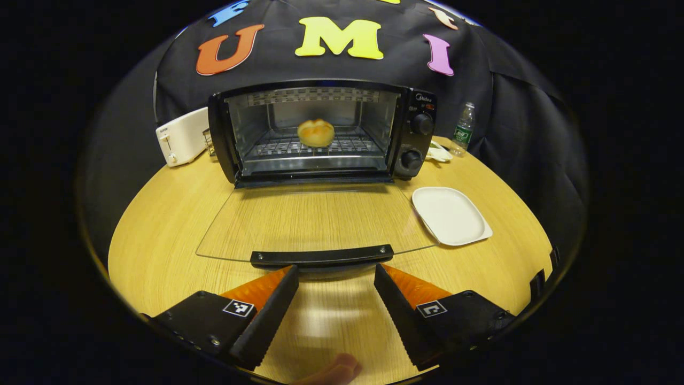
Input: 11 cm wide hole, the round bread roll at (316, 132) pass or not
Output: Yep.
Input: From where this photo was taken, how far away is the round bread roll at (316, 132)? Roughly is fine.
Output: 27 cm.
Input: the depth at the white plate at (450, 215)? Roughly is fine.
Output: 24 cm.
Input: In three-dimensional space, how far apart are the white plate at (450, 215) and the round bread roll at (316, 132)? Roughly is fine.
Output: 28 cm.
